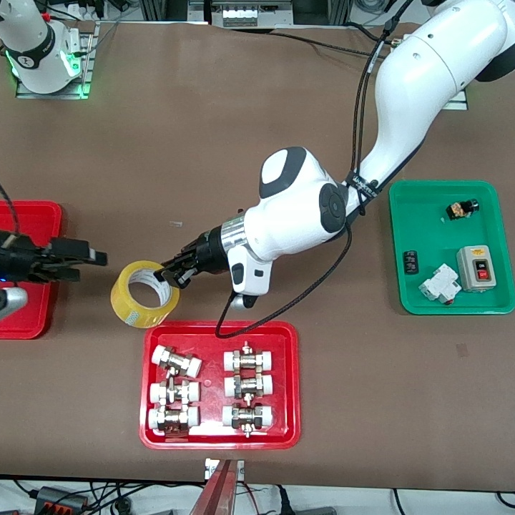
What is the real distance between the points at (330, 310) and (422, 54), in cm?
59.9
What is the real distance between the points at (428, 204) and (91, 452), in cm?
97.1
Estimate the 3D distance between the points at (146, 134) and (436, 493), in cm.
107.0
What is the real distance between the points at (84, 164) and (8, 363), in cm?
51.9
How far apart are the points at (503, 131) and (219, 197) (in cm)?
76.7
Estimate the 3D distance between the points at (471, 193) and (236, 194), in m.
0.584
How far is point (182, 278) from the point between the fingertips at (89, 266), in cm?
17.0
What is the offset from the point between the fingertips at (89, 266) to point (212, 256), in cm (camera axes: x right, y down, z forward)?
21.3, -1.7, -6.2
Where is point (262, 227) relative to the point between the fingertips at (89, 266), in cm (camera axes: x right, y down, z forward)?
28.8, -5.9, -12.8
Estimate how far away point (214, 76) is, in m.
1.280
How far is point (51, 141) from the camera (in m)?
1.228
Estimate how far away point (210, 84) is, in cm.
127.0
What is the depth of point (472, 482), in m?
0.961
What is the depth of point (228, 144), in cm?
122.2
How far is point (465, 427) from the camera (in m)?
0.994
